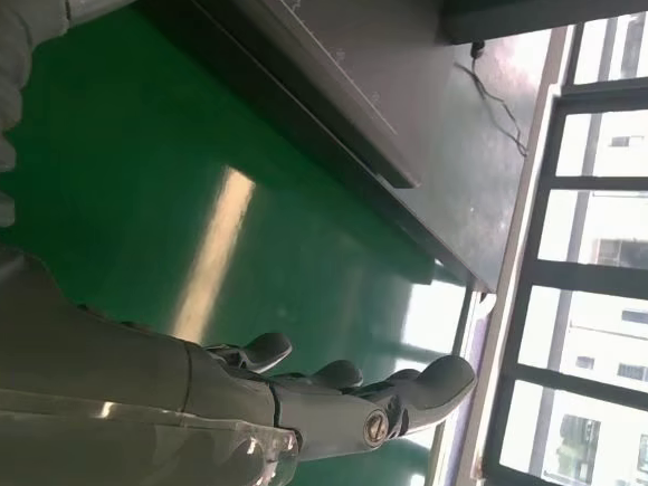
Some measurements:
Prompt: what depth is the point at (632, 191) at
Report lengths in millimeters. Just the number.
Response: 2845

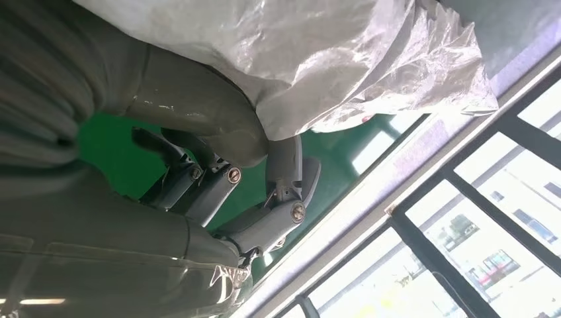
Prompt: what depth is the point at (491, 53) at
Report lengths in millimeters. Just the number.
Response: 460

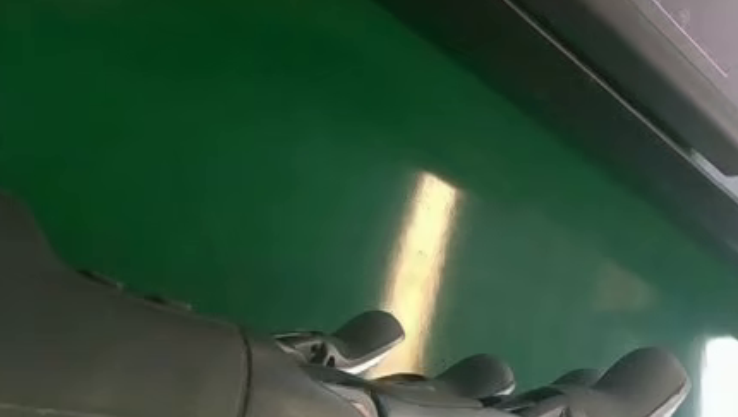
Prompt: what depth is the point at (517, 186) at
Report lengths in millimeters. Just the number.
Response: 379

